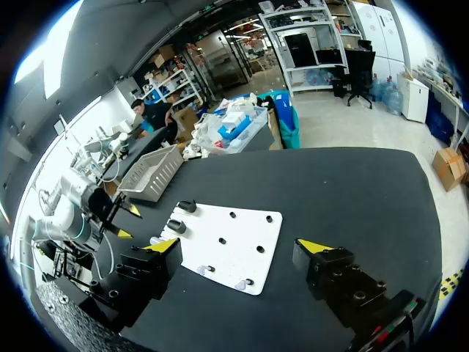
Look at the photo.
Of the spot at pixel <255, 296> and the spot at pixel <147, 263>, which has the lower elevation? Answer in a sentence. Of the spot at pixel <255, 296> and the spot at pixel <147, 263>, the spot at pixel <255, 296> is lower.
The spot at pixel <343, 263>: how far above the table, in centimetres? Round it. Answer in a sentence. The spot at pixel <343, 263> is 18 cm above the table.
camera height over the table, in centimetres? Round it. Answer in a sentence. The camera is 26 cm above the table.
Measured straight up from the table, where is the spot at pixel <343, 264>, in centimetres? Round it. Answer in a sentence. Measured up from the table, the spot at pixel <343, 264> is at 18 cm.
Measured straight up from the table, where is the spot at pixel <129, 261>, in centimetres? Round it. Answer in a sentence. Measured up from the table, the spot at pixel <129, 261> is at 22 cm.
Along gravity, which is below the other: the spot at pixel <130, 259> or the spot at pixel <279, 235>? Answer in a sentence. Of the spot at pixel <130, 259> and the spot at pixel <279, 235>, the spot at pixel <279, 235> is lower.
